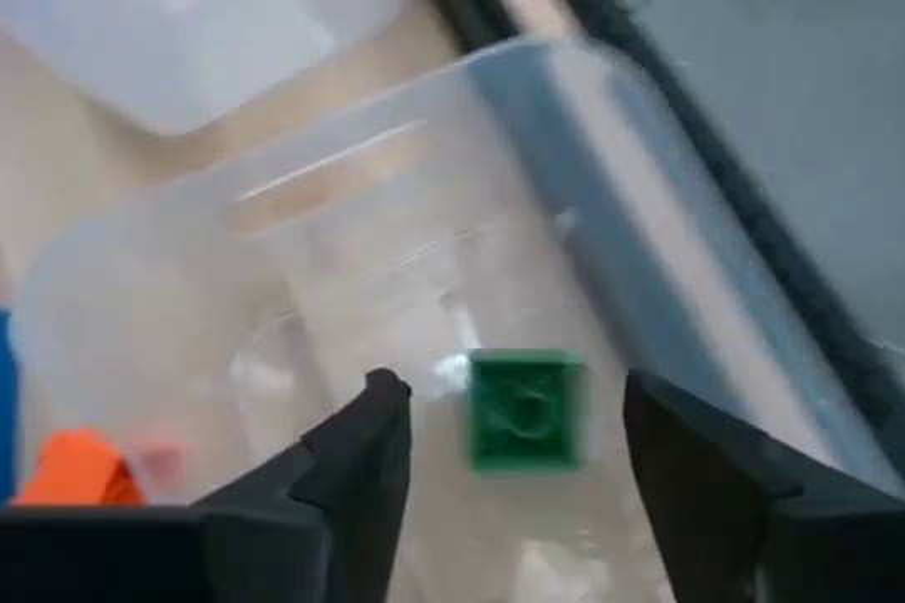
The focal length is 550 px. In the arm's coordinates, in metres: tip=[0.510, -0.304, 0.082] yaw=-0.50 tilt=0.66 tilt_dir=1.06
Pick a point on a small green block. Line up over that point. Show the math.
Small green block: pixel (523, 407)
Going straight down, the gripper lands at: (497, 420)
Offset right in the picture ≈ 0.008 m
Offset up in the picture ≈ 0.003 m
Picture right, in the arm's axes = (cos(yaw), sin(yaw)) = (cos(-0.50), sin(-0.50)) = (0.878, -0.479)
Picture up, in the arm's axes = (-sin(yaw), cos(yaw)) = (0.479, 0.878)
Move = offset right × picture right + offset up × picture up = 0.008 × (0.878, -0.479) + 0.003 × (0.479, 0.878) = (0.008, -0.001) m
New position = tip + move = (0.510, -0.304) + (0.008, -0.001) = (0.518, -0.305) m
Distance to move = √(0.008² + (-0.001)²) = 0.008 m
Lined up before moving (within 0.02 m)? 0.008 < 0.02, so yes
